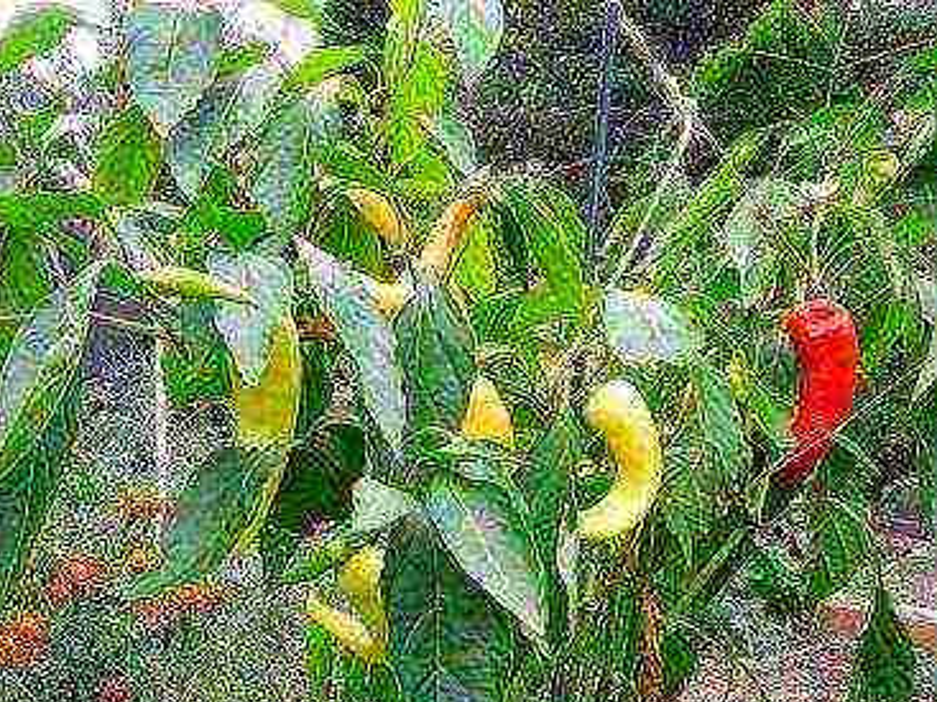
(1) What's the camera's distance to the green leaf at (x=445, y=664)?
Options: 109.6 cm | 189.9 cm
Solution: 109.6 cm
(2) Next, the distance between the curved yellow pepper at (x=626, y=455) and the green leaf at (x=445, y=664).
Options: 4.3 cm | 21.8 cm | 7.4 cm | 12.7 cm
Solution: 21.8 cm
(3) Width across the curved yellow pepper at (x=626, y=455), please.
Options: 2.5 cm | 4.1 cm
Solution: 2.5 cm
